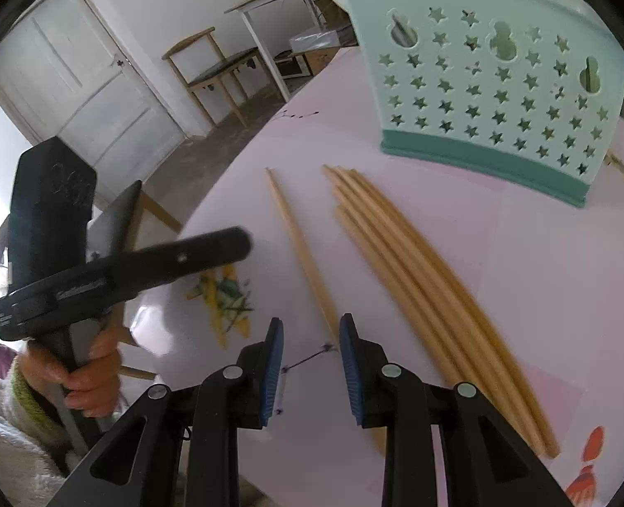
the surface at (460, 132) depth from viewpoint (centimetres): 14.3
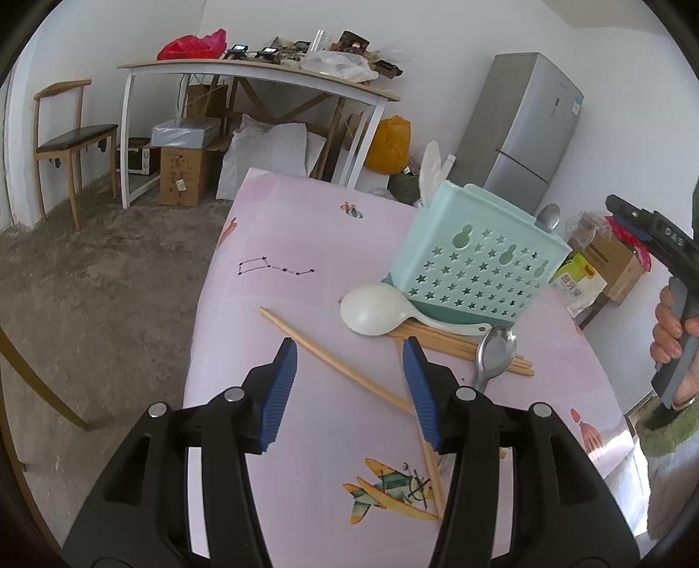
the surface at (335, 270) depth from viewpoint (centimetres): 29.7
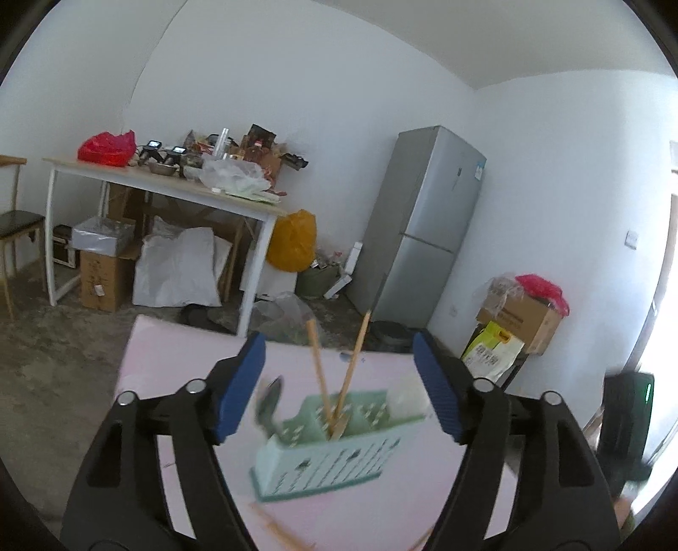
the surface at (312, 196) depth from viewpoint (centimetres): 209.2
